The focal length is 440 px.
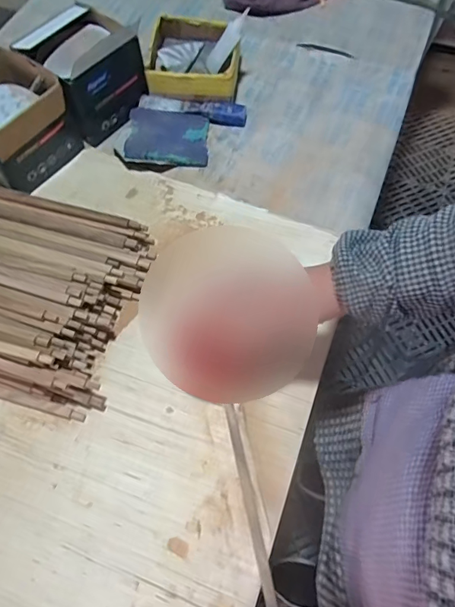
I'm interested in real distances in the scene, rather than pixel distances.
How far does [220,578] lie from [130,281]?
1.090ft

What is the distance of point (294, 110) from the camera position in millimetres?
707

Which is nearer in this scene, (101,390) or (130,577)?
(130,577)

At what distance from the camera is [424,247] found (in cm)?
34.2

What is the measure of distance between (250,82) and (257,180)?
0.208m

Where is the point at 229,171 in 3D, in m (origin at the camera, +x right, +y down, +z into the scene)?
(0.003, -0.195, 0.652)

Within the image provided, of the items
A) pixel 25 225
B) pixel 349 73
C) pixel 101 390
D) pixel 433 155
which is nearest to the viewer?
pixel 101 390

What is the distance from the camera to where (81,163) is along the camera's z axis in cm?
66.8

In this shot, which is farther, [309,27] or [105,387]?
[309,27]

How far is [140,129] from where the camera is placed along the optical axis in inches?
25.98

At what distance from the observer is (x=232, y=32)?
26.22 inches

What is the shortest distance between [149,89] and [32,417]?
0.497 metres

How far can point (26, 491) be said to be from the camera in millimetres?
471

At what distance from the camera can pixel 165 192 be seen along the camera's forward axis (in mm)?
635

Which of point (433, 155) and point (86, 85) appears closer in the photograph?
point (86, 85)

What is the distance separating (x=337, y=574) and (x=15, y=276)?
0.473 m

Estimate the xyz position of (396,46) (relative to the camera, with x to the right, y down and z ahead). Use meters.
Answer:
(0.288, -0.438, 0.741)

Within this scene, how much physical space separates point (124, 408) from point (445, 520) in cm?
36.5

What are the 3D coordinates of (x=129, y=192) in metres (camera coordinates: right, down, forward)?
(-0.142, -0.162, 0.640)

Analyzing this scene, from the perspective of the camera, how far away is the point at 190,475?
47.3cm

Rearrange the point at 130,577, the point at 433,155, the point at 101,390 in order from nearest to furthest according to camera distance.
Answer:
1. the point at 130,577
2. the point at 101,390
3. the point at 433,155

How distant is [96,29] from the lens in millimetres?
644

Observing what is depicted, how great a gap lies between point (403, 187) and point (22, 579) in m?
1.477
